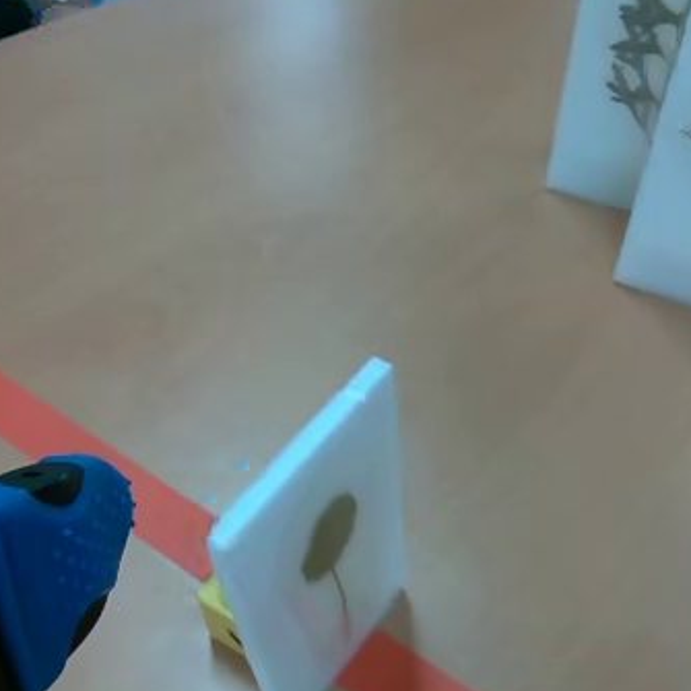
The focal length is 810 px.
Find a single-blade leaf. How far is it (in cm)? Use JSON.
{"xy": [322, 549], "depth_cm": 18.0}
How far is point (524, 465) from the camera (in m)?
0.270
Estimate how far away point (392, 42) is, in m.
0.508
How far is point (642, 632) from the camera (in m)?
0.228
